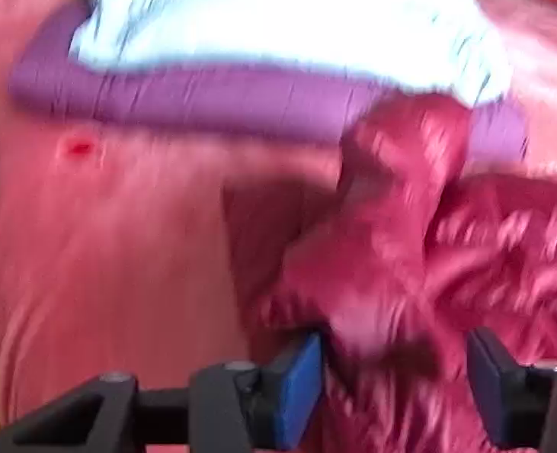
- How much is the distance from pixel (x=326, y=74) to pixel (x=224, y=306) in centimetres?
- 23.8 centimeters
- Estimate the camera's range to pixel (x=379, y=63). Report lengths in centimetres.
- 47.0 centimeters
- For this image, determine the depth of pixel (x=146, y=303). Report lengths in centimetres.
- 32.6 centimeters
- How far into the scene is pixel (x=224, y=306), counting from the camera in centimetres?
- 33.1 centimeters
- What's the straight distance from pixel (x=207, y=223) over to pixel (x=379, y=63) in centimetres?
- 20.7 centimeters
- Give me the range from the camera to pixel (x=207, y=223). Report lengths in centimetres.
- 39.6 centimeters
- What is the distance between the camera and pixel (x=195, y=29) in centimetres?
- 44.4 centimeters
